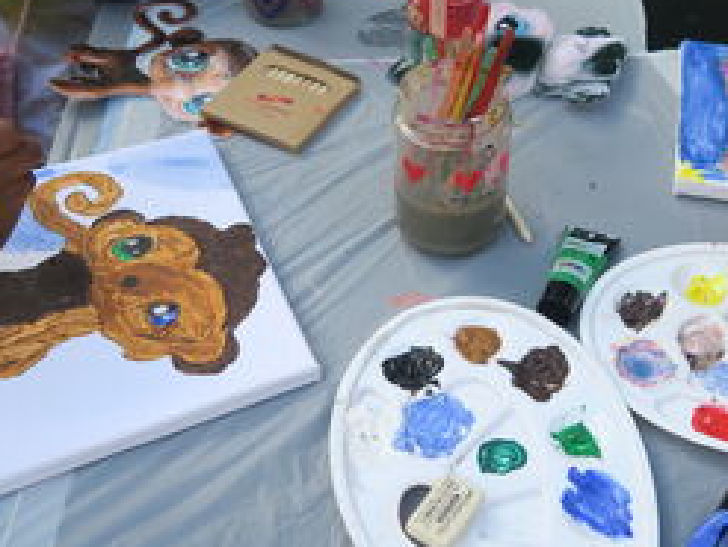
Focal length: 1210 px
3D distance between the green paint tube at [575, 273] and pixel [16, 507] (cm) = 36.9
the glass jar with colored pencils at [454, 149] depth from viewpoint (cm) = 77.9
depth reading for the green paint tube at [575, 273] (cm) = 80.3
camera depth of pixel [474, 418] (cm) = 72.7
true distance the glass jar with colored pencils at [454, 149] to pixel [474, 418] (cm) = 17.4
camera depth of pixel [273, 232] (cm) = 84.1
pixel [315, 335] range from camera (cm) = 77.6
